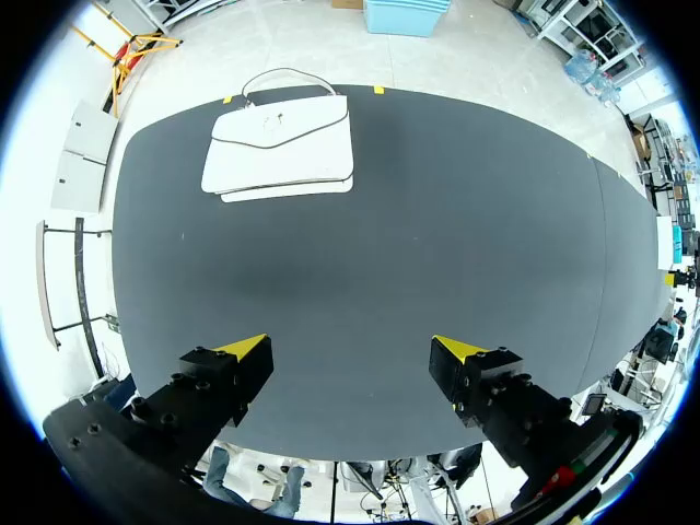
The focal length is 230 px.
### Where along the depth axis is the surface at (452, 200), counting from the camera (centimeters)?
31.6cm

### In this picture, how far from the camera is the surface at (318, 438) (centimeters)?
33.3cm

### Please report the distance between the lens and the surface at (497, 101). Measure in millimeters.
307mm

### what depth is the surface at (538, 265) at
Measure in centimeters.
31.9cm

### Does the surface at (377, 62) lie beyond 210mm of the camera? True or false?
True

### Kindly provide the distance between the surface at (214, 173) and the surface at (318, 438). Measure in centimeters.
46.5cm

